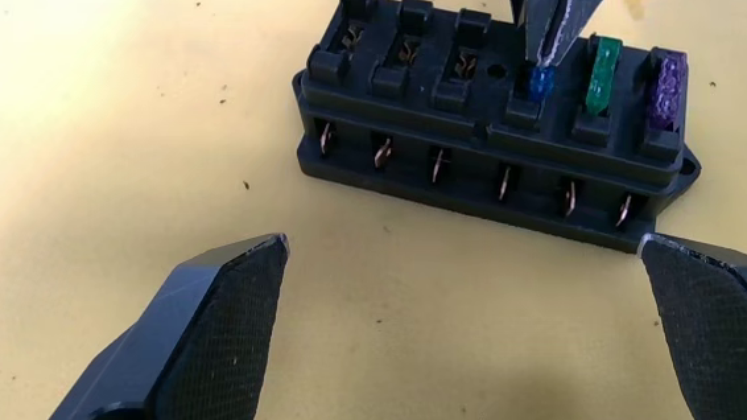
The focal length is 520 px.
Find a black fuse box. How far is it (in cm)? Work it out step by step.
Pixel: (419, 111)
Opposite edges: (302, 70), (697, 163)
Size in pixels = √((697 − 302)² + (163 − 70)²) = 406 px
Physical size ≈ 10.4 cm
Distance from the camera = focal length × physical size / size in pixels = 520 × 10.4 / 406 = 13.3 cm
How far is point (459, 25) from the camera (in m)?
0.129
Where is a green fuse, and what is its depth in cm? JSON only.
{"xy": [609, 46], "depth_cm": 12.3}
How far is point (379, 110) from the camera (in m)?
0.124
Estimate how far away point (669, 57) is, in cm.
12.2
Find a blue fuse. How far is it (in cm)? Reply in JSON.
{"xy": [541, 79], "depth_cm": 12.2}
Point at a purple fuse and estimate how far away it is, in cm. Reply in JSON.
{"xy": [665, 98], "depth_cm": 11.8}
